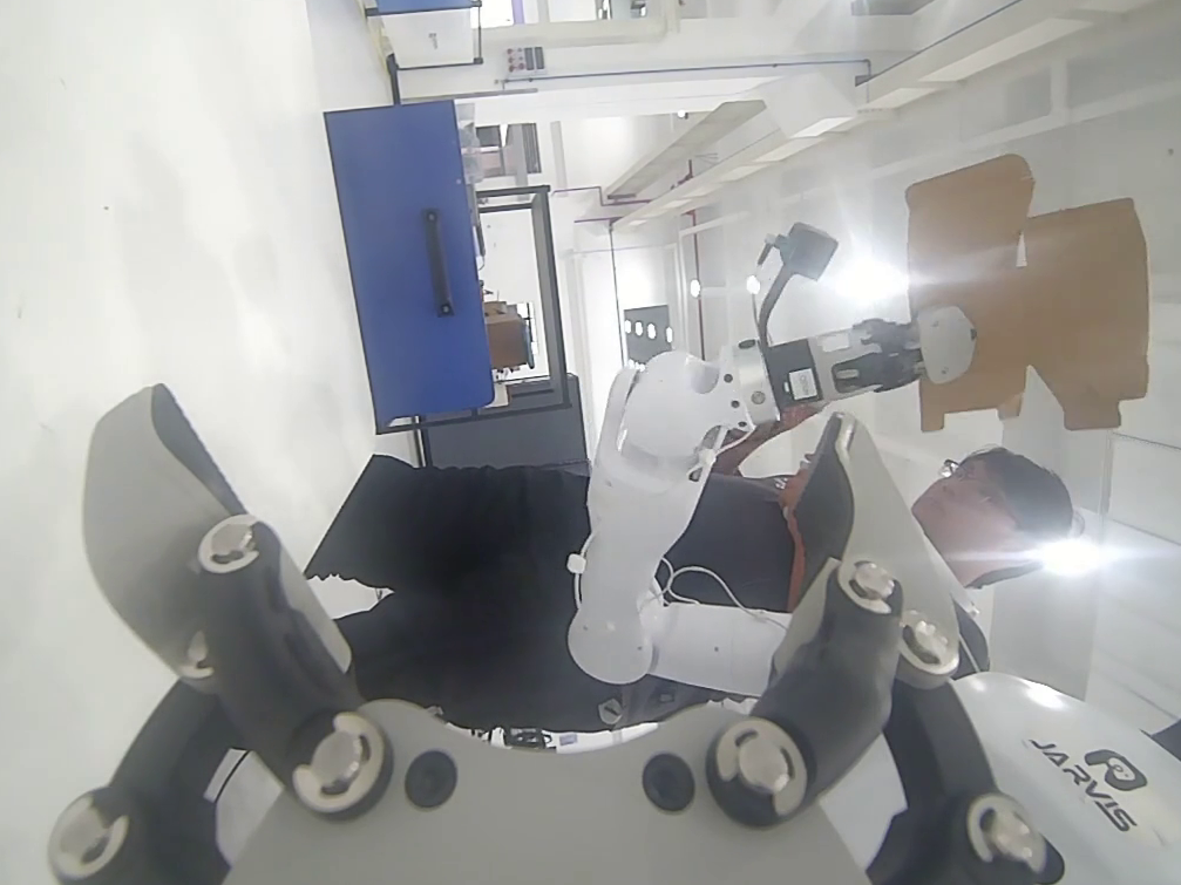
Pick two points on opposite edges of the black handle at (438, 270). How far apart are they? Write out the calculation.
Actual span ≈ 13.5 cm
Edge pixels: (429, 208), (446, 315)
Span in pixels = √((446 - 429)² + (315 - 208)²) = 108 px
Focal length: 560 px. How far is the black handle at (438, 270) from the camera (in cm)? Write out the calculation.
Depth = focal length · actual span / span in pixels = 560 · 13.5 / 108 = 70.0 cm
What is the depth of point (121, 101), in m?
0.24
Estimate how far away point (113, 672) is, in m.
0.18
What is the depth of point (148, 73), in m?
0.26
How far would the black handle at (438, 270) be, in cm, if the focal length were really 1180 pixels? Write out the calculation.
Depth = focal length · actual span / span in pixels = 1180 · 13.5 / 108 = 147.5 cm
